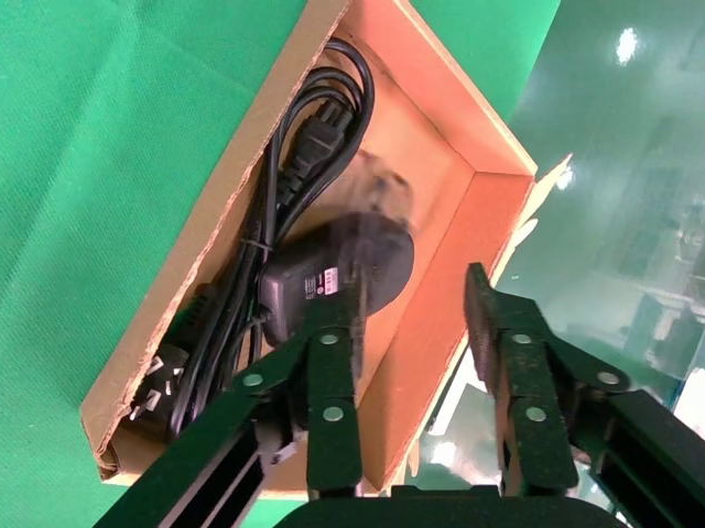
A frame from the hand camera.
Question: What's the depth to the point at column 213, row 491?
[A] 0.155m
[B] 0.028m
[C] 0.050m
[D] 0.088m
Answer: D

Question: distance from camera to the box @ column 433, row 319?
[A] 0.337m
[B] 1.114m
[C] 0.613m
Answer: A

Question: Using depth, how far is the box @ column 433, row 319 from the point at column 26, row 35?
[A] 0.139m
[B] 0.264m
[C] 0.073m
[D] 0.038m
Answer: B

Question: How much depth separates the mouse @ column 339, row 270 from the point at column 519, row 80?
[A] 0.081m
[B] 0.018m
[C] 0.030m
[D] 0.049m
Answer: A

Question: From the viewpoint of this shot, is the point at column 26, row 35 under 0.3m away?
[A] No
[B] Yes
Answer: B

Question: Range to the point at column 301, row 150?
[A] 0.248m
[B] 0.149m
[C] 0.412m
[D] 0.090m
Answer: A

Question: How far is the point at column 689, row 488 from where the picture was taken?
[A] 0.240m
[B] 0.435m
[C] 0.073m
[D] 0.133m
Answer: C

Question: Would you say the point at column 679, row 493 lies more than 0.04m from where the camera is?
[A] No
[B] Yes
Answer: B

